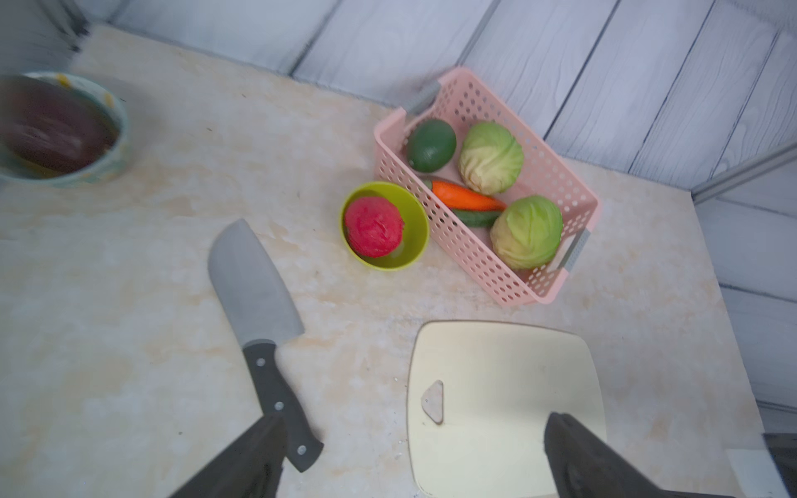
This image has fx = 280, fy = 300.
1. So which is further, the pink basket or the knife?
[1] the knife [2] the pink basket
2
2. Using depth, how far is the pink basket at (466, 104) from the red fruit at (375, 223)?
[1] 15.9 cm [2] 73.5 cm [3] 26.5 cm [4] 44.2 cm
3
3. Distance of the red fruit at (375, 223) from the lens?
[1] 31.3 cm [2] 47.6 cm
1
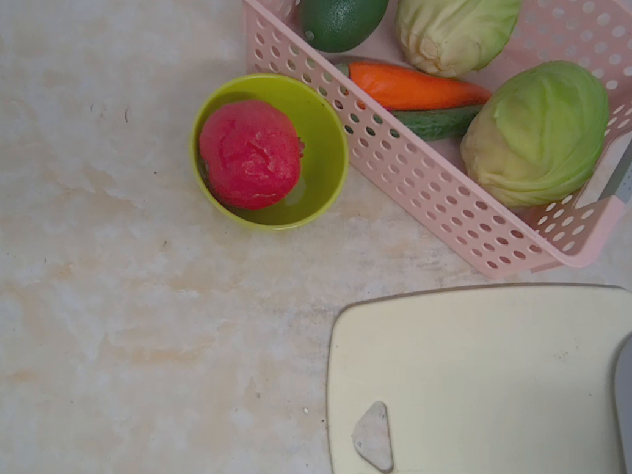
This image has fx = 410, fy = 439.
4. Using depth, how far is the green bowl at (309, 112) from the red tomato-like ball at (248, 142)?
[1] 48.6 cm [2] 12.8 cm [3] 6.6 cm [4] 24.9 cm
3
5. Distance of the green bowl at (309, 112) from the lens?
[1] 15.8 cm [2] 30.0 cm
2
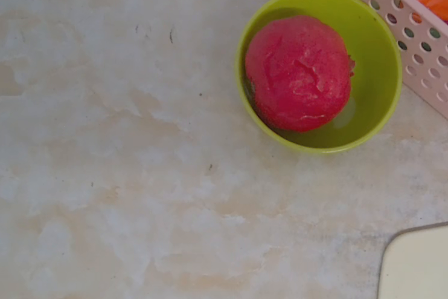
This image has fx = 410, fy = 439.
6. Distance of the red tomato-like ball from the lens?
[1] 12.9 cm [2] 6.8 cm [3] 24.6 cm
3
